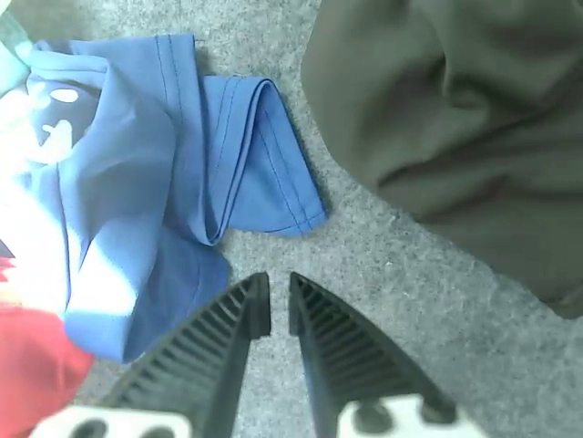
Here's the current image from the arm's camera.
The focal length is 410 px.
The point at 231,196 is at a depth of 23 cm.
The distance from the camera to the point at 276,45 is 22 cm.
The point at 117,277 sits 17 cm from the camera.
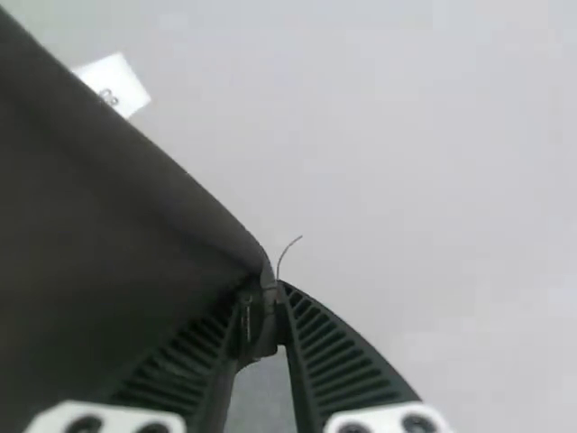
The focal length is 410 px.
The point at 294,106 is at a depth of 31 cm.
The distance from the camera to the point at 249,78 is 32 cm.
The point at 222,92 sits 32 cm from the camera.
